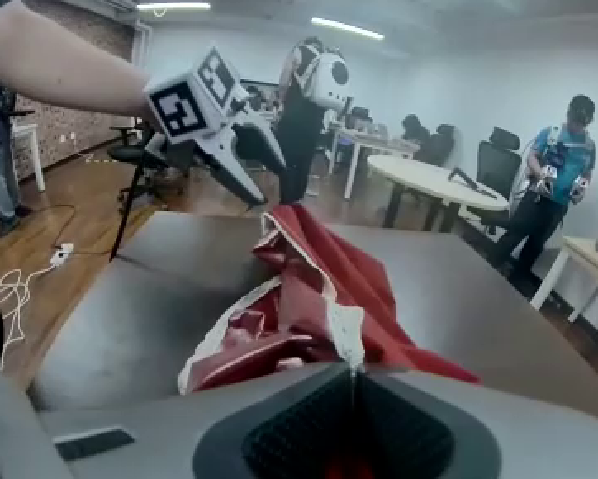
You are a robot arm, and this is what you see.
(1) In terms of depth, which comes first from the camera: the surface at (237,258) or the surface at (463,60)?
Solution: Between the surface at (237,258) and the surface at (463,60), the one more in the foreground is the surface at (237,258).
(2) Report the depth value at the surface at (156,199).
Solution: The distance between the camera and the surface at (156,199) comes out to 238.9 centimeters.
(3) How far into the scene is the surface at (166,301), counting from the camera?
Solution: The photo places the surface at (166,301) at a depth of 33.7 centimeters.
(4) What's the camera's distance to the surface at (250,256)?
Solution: The z-distance from the camera to the surface at (250,256) is 44.6 centimeters.
